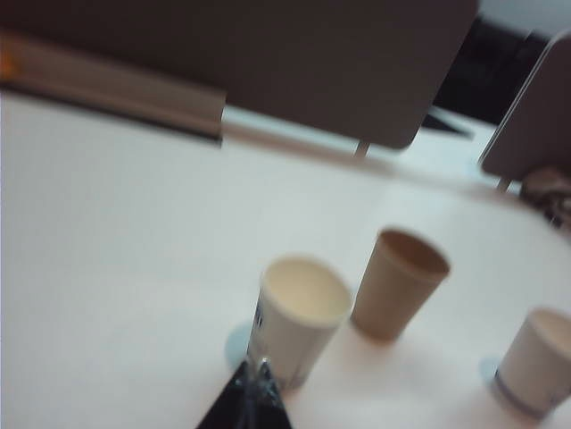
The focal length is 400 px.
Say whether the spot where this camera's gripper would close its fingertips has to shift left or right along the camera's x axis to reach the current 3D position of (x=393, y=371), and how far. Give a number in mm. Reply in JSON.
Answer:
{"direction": "right", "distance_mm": 104}

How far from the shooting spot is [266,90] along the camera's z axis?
773 mm

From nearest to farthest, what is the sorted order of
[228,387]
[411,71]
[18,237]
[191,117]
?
[228,387] < [18,237] < [191,117] < [411,71]

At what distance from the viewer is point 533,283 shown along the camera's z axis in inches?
24.77

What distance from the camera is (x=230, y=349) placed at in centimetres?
34.3

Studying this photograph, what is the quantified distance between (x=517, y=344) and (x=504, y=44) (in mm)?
2410

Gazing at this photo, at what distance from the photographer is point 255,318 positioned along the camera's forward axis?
1.007ft

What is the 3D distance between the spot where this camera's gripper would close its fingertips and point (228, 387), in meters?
0.011

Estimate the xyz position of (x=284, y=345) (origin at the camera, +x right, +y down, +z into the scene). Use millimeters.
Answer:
(-6, 93, 290)

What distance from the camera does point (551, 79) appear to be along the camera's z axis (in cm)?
86.3

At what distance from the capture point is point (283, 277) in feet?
1.080

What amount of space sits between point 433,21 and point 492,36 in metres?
1.883

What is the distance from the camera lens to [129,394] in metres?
0.284

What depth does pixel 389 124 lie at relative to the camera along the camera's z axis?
2.818ft

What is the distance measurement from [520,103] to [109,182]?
846mm

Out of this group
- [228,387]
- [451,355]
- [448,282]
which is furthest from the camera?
[448,282]

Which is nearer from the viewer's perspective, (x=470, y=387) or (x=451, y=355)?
(x=470, y=387)

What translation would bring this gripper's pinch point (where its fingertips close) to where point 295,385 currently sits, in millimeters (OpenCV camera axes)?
(11, 98, 230)

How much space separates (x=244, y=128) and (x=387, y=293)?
541 mm

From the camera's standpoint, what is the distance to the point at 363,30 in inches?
29.21

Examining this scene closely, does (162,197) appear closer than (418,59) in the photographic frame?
Yes

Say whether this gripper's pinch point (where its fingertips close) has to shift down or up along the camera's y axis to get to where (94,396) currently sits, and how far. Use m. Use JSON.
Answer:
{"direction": "down", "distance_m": 0.084}

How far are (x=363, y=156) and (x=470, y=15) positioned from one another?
13.04 inches

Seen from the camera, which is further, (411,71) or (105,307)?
(411,71)

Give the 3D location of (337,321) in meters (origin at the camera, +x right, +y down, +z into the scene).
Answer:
(0.031, 0.074, 0.285)

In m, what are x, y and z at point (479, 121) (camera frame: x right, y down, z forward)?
(1.133, -0.574, 2.474)

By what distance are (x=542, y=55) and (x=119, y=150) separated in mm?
848
